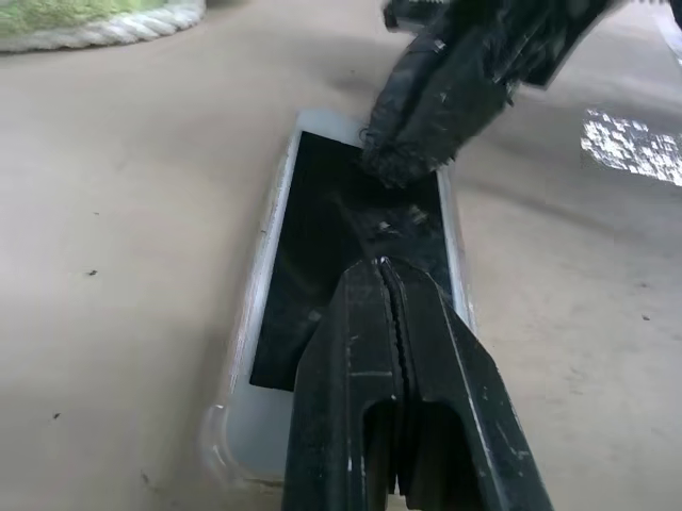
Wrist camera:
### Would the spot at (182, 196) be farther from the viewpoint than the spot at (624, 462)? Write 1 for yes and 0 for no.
1

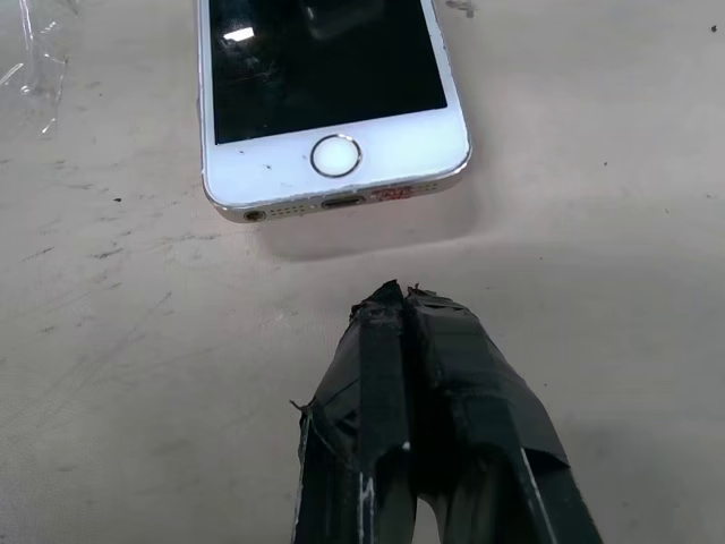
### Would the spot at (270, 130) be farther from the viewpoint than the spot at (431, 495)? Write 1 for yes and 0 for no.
1

